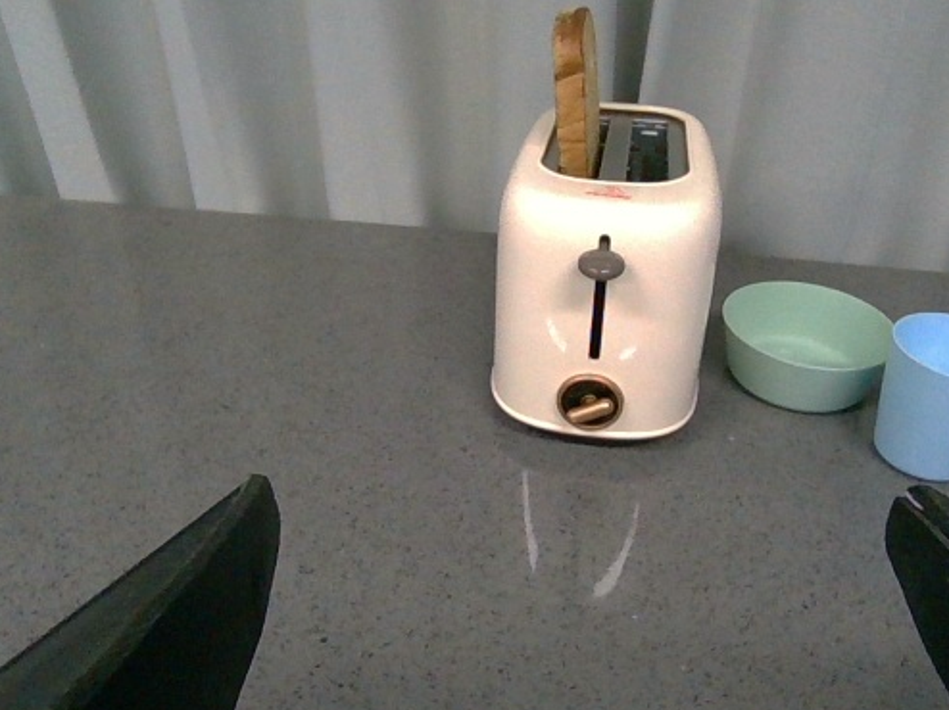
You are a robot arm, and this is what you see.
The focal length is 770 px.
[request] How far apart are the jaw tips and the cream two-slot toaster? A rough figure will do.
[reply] about 298 mm
